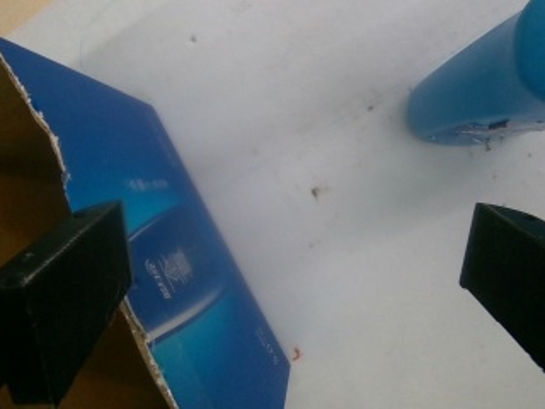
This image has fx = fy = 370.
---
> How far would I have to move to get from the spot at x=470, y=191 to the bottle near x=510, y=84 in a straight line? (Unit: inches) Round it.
roughly 6 in
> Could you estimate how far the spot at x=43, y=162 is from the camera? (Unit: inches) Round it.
Close to 11 in.
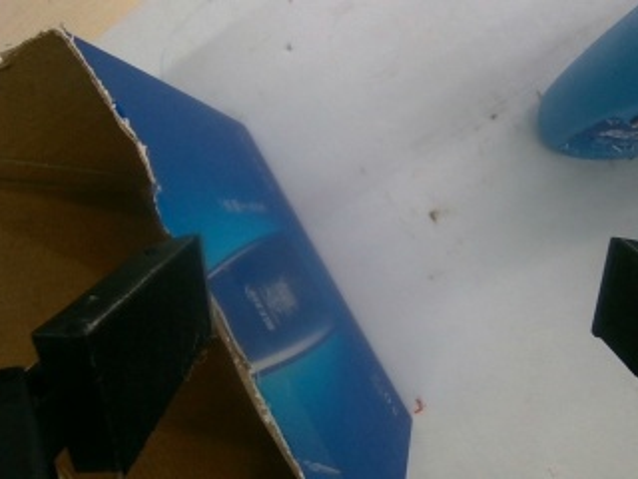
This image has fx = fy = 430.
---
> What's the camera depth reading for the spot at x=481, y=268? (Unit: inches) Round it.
It's roughly 11 in from the lens.
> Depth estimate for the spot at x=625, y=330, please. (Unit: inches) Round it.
The spot at x=625, y=330 sits about 3 in away.
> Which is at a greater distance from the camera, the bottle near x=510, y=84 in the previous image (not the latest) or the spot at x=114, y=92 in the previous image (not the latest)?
Probably the spot at x=114, y=92 in the previous image (not the latest).
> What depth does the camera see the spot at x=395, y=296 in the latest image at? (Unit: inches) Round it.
The camera is 12 in from the spot at x=395, y=296 in the latest image.
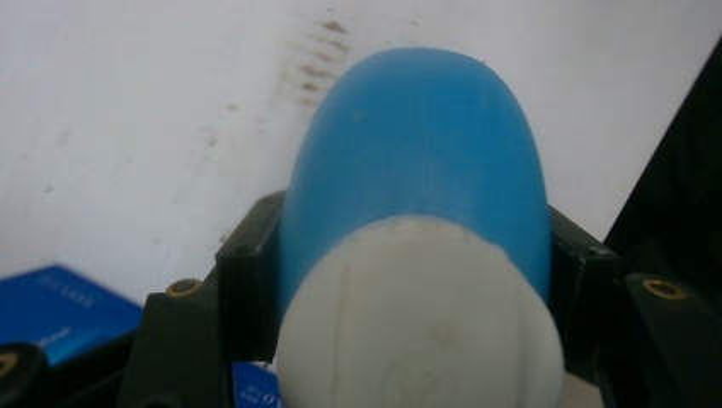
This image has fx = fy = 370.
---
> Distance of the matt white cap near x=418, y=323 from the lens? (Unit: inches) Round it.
2 in from the camera.
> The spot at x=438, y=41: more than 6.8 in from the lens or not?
Yes.
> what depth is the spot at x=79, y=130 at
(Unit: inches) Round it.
12 in or so.
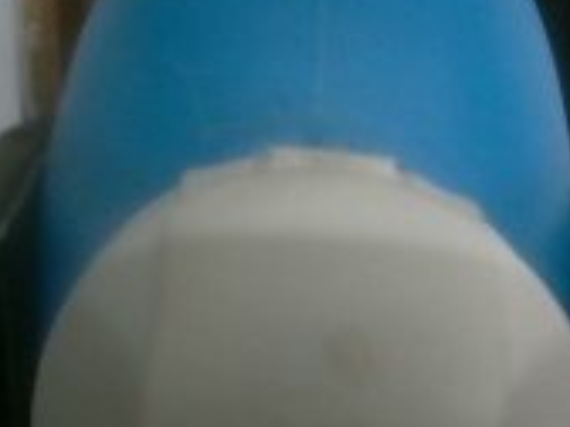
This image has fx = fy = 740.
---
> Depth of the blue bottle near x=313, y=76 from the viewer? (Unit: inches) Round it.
Roughly 3 in from the viewpoint.
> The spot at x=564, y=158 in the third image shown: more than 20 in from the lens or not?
No.
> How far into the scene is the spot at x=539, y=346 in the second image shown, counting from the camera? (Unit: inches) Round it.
Close to 11 in.
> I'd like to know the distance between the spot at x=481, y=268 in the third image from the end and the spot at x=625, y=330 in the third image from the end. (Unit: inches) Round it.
approx 8 in
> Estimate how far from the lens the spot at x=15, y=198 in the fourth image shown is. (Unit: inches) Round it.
About 3 in.
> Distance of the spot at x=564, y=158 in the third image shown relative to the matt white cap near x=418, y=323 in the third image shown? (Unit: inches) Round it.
That's roughly 10 in.
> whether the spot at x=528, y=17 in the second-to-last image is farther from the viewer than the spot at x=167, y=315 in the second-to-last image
Yes.
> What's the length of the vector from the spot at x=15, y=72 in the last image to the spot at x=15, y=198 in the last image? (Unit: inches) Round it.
9 in or so.
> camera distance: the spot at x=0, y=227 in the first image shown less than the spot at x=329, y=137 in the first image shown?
Yes.
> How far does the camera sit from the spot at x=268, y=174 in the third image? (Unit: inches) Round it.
I'd estimate 11 in.
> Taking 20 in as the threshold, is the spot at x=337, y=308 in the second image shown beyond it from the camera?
No.
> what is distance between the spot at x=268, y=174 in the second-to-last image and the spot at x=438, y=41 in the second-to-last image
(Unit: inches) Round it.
Roughly 6 in in a straight line.
